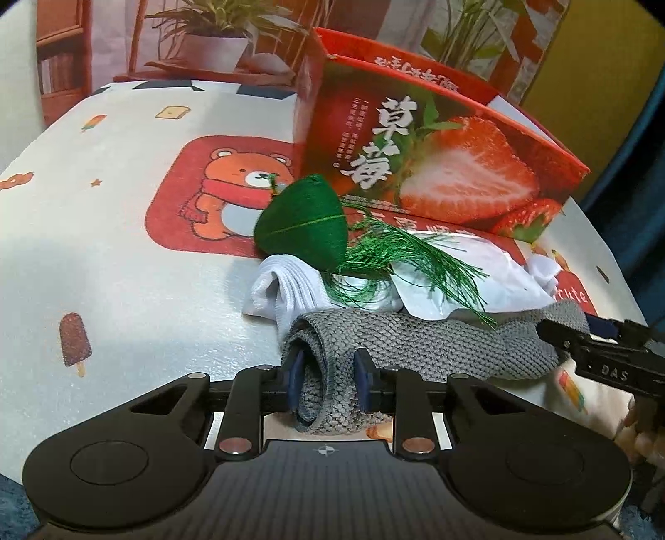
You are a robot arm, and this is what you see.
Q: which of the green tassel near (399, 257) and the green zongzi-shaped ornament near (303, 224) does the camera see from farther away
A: The green tassel.
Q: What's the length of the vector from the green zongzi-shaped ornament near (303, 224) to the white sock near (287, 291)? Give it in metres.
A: Around 0.039 metres.
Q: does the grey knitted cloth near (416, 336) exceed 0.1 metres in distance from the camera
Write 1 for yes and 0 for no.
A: 1
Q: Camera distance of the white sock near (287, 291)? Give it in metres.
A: Around 0.168 metres.
